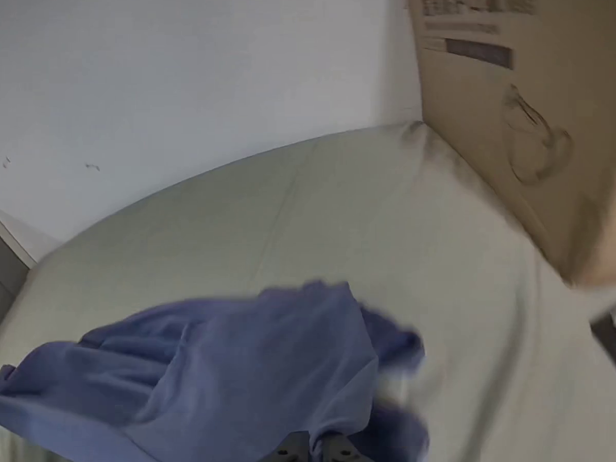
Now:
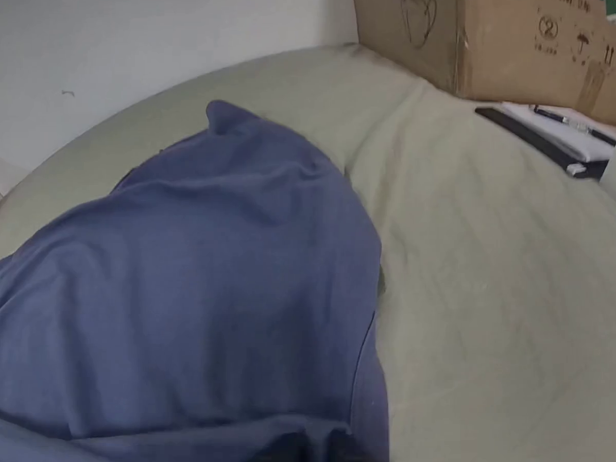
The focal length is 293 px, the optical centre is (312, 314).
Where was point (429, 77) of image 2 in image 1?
[533, 229]
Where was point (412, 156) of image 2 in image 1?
out of view
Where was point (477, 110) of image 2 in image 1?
[595, 329]
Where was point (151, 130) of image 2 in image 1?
[186, 280]
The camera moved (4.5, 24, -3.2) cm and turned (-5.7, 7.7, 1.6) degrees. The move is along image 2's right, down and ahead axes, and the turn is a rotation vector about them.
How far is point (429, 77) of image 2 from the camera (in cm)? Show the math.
Same point in image 1: (533, 229)
Lens distortion: too large to triangulate
Estimated depth ~ 35.1 cm
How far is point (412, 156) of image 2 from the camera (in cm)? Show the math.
Same point in image 1: out of view, so can't triangulate
Estimated depth ~ 22.0 cm
